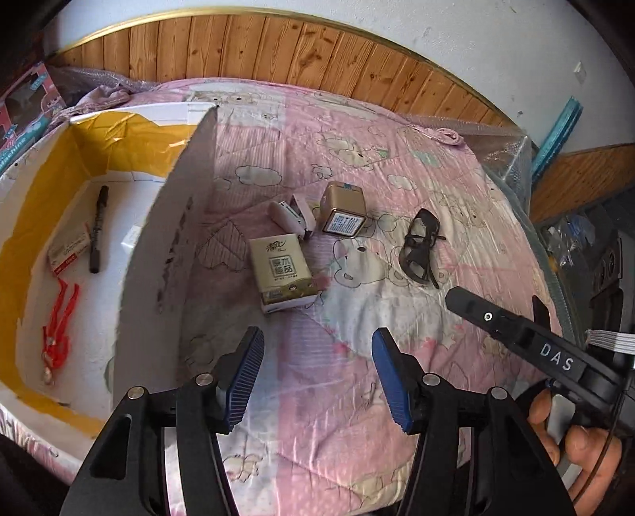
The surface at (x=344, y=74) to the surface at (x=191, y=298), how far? about 25.4 inches
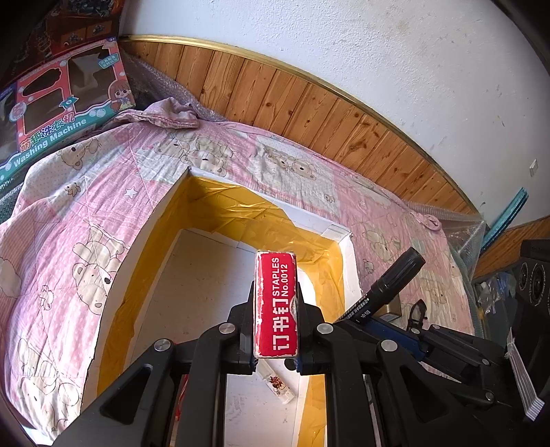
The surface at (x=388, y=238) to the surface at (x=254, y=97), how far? about 21.7 inches
